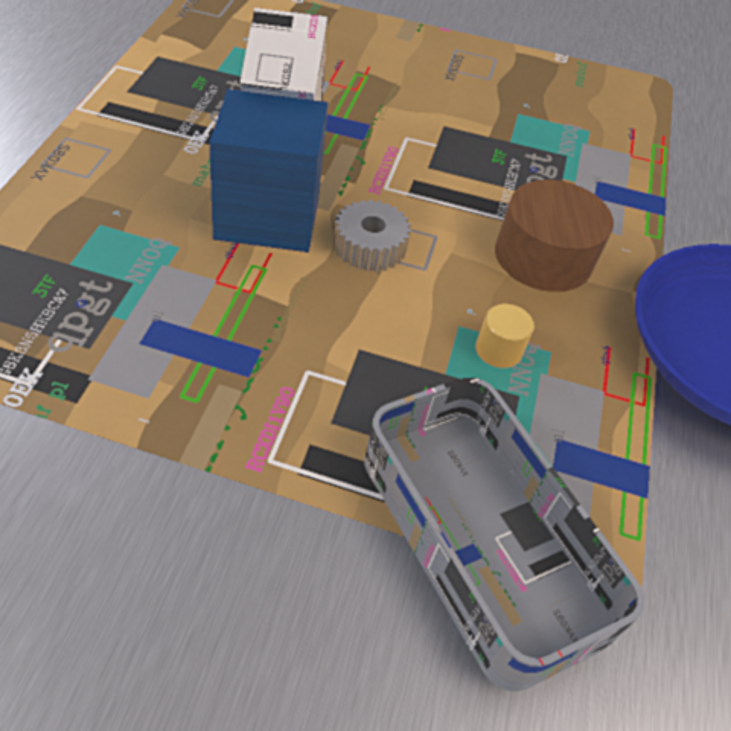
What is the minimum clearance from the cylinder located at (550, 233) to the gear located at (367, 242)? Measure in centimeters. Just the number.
5.2
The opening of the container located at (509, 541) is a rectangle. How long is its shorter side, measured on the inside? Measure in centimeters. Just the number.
5.7
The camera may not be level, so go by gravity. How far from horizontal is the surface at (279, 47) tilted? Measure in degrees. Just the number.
24
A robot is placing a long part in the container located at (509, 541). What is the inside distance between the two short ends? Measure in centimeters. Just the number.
11.9
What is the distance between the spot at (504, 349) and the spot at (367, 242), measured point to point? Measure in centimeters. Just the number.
9.8
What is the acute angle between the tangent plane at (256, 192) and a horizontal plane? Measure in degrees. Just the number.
90
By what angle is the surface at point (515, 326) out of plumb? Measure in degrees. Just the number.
90
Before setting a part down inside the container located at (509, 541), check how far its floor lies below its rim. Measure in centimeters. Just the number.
2.9
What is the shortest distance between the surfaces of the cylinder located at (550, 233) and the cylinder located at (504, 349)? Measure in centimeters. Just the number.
4.2
